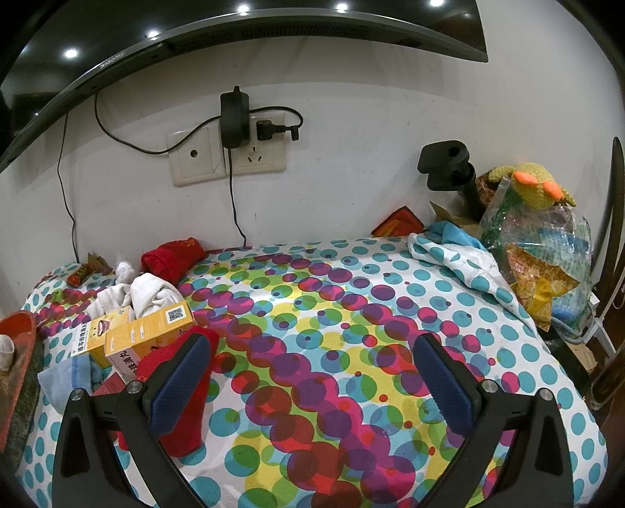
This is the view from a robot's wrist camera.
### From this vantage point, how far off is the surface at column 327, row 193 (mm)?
Close to 346 mm.

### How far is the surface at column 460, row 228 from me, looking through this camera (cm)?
It's roughly 33.1 cm from the lens.

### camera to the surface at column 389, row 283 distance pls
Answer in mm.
About 279 mm.

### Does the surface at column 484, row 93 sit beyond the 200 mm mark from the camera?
yes

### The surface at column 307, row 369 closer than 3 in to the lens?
no

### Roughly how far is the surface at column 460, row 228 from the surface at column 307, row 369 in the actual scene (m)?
Close to 0.319 m.

